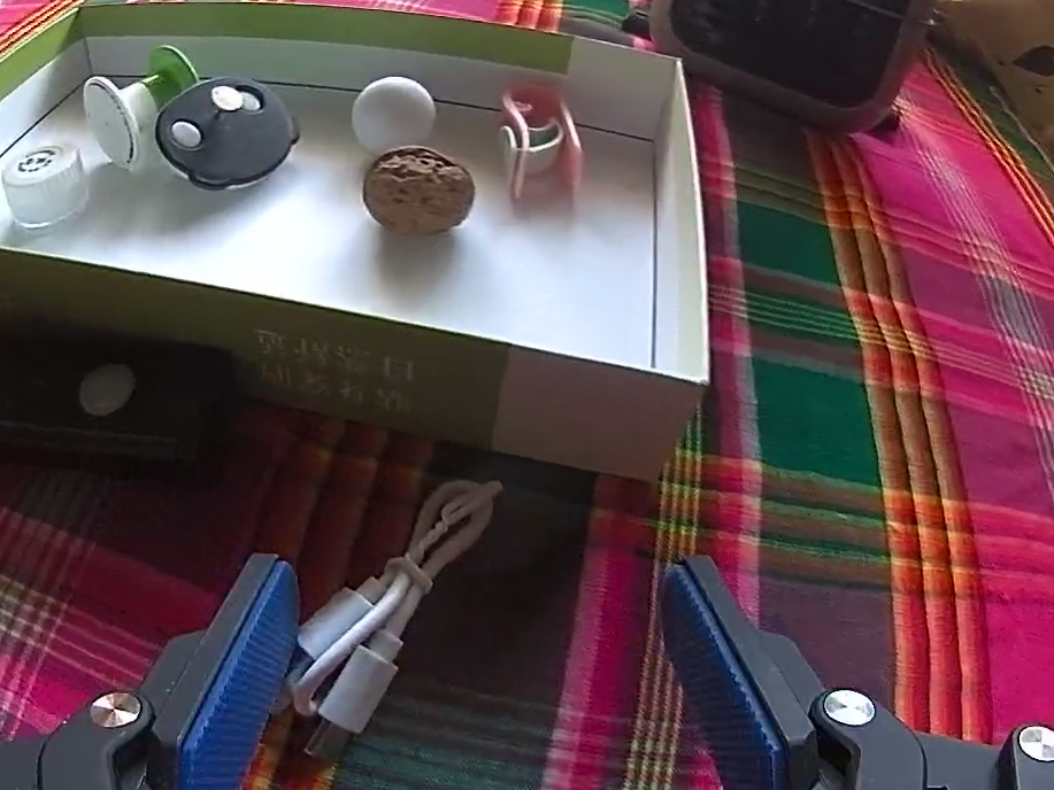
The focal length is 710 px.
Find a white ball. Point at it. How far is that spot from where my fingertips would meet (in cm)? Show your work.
Where the fingertips would meet: at (479, 585), depth ≈ 12.9 cm
White ball: at (394, 110), depth ≈ 20.2 cm
Forward = object depth - fingertip depth = 20.2 - 12.9 = 7.3 cm
Right of the fingertips ≈ -2.5 cm
Down from the fingertips ≈ -12.1 cm
Straight-line distance = sqrt(forward^2 + right^2 + down^2) = sqrt(7.3^2 + (-2.5)^2 + (-12.1)^2) = 14.4 cm
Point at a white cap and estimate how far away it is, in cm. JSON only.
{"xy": [46, 185], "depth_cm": 17.4}
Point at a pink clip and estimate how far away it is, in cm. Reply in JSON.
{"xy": [540, 141], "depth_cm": 20.9}
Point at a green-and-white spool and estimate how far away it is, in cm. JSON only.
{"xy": [136, 107], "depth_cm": 19.1}
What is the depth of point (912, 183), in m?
0.253
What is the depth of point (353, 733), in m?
0.113
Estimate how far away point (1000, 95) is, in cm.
37.1
